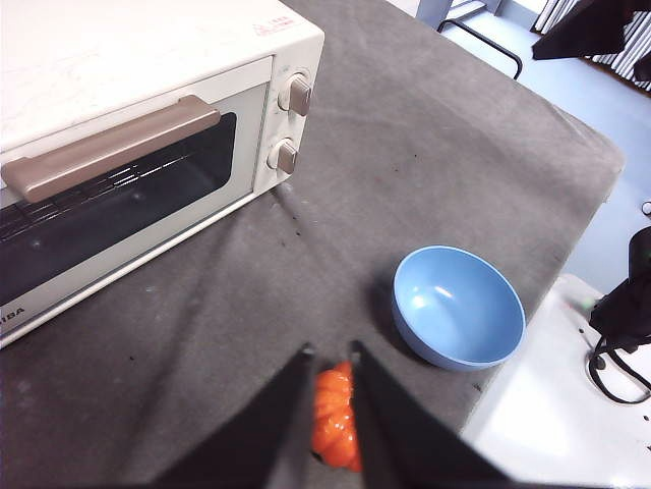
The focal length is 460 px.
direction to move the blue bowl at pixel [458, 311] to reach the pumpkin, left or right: left
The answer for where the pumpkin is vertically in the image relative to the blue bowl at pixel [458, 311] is down.
